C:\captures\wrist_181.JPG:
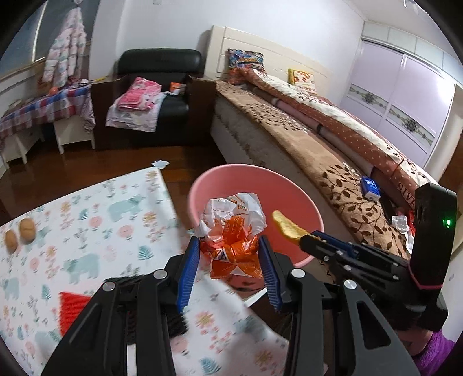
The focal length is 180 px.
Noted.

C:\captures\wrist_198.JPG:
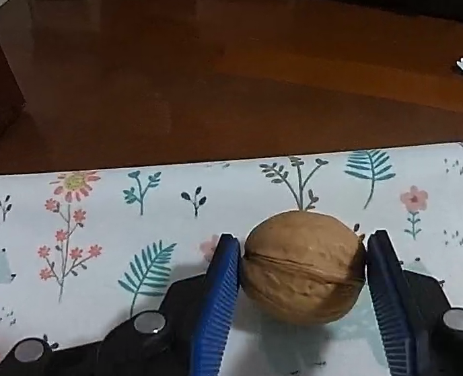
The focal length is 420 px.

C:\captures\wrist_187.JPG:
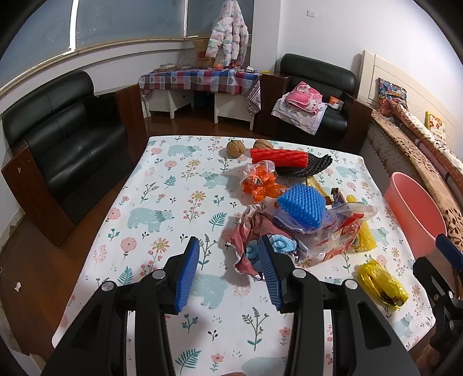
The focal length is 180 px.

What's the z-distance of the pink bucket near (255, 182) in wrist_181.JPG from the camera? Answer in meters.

0.363 m

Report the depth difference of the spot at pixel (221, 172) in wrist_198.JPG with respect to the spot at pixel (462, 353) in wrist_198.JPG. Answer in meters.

0.097 m

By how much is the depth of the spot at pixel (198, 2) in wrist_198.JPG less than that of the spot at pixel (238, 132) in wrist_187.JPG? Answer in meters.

0.237 m

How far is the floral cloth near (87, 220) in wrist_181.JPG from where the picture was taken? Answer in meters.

0.213 m

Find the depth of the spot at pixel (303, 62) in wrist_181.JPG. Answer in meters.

1.609 m

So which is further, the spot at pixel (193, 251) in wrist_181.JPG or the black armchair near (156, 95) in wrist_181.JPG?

The black armchair near (156, 95) in wrist_181.JPG

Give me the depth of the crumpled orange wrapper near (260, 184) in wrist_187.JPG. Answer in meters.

0.233 m

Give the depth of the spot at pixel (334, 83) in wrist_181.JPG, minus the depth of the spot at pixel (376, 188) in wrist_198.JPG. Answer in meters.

1.798 m

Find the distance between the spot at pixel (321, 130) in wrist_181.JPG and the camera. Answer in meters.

0.706 m

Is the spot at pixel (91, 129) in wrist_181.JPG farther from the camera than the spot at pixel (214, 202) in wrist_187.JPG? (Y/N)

Y

